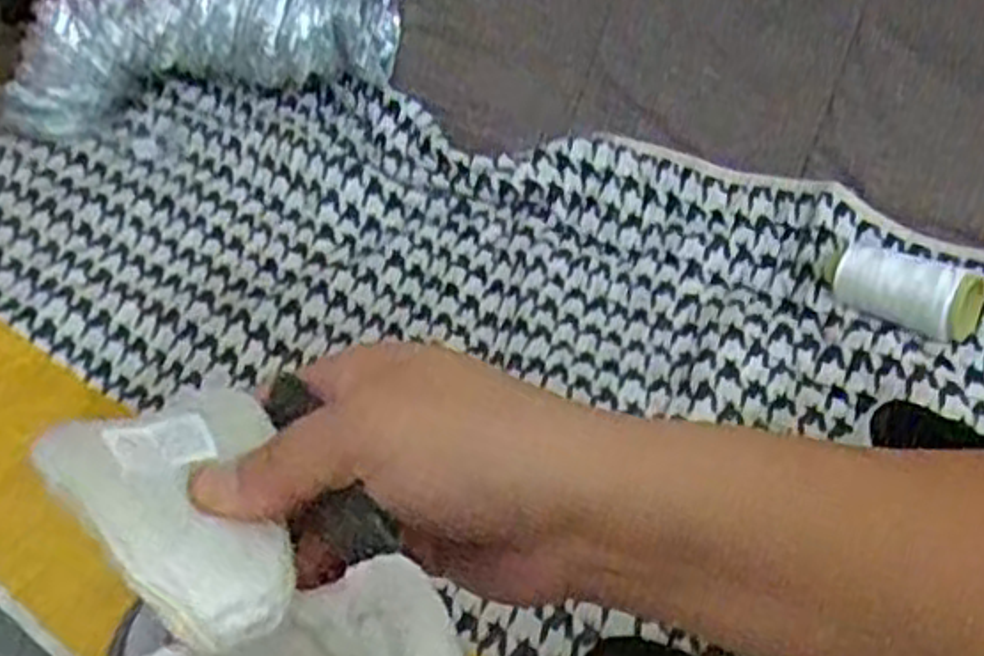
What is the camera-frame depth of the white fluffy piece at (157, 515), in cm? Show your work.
Opposite edges: (153, 412), (212, 654)
Real size across the line of sight ≈ 6.3 cm
Size in pixels = √((212 - 153)² + (654 - 412)²) = 249 px
Focal length ≈ 1130 px
Distance from the camera = focal length × real size / size in pixels = 1130 × 6.3 / 249 = 28.6 cm
